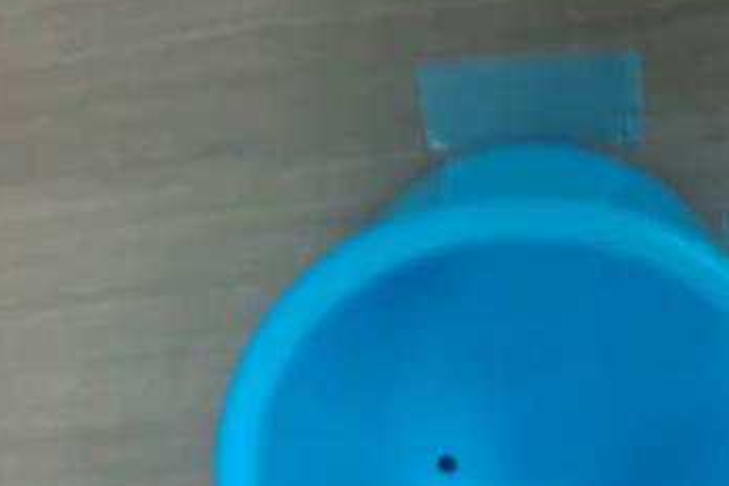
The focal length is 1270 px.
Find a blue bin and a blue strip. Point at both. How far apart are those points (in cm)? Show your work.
Blue bin: at (528, 378), depth ≈ 27.2 cm
Blue strip: at (556, 99), depth ≈ 25.6 cm
Difference in the image plane ≈ 5.7 cm
Depth difference = 27.2 − 25.6 = 1.6 cm
Straight-line distance = √(difference in the image plane² + depth difference²) = √(5.7² + 1.6²) = 5.9 cm
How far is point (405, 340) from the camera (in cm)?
26.6
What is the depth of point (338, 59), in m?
0.26
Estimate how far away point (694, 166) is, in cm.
25.8
